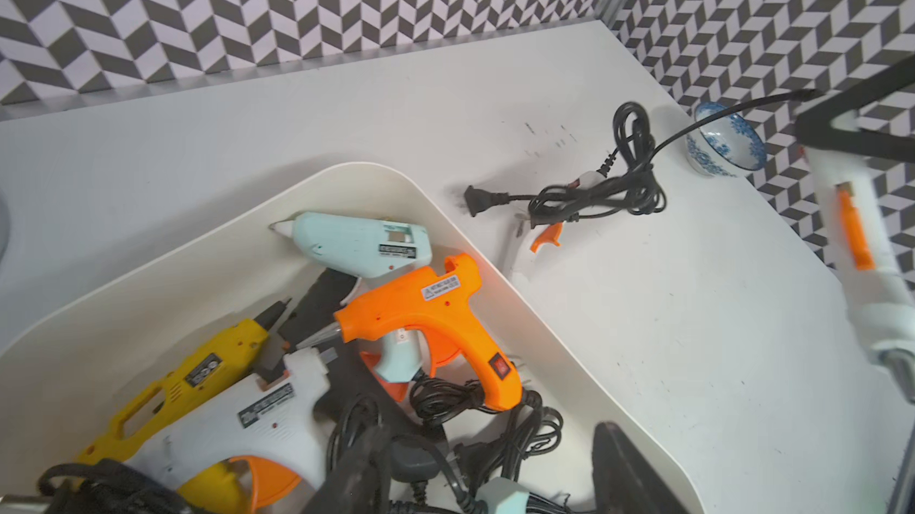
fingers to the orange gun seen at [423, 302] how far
From the end effector fingertips to the orange gun seen at [423, 302] it is 15.5cm.
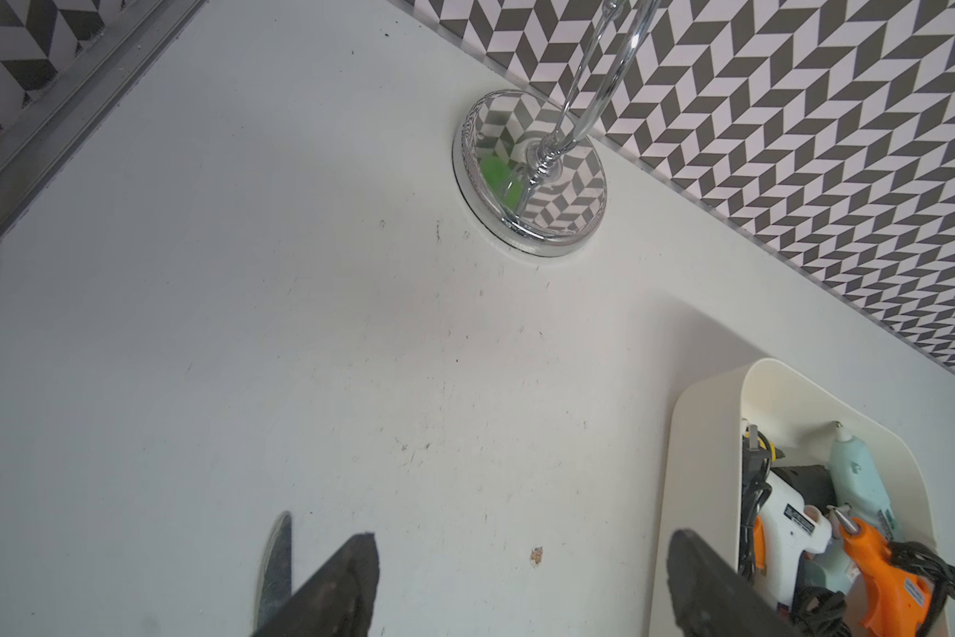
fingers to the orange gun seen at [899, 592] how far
From the end effector fingertips to the orange gun seen at [899, 592] it is 39.5cm.
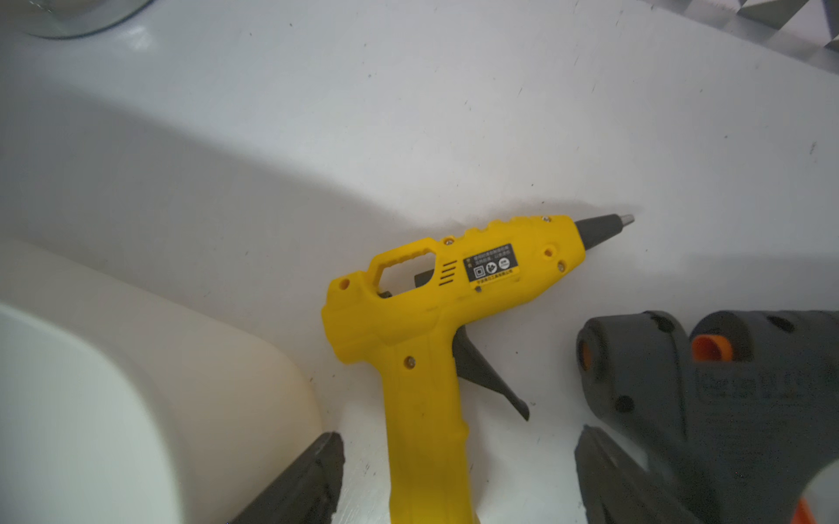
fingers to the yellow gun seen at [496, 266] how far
From the end effector fingertips to the yellow gun seen at [496, 266] it is 5.9cm.
